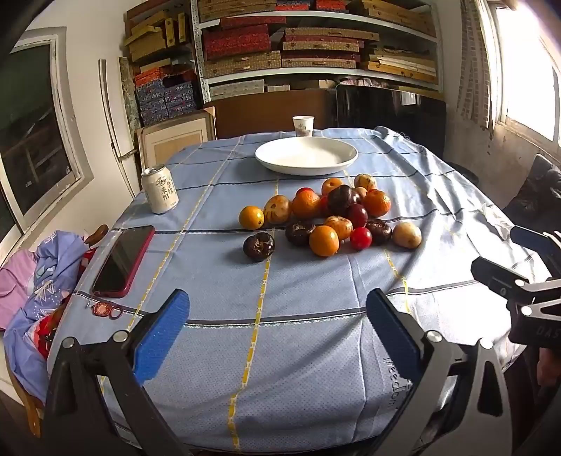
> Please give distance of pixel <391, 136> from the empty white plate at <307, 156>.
399 millimeters
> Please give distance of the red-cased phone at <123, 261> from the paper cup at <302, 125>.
634 millimeters
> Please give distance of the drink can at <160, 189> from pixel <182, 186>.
121 millimeters
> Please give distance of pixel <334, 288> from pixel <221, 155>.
565 millimeters
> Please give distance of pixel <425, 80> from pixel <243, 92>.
1444 millimeters
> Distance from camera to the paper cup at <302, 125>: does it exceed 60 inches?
no
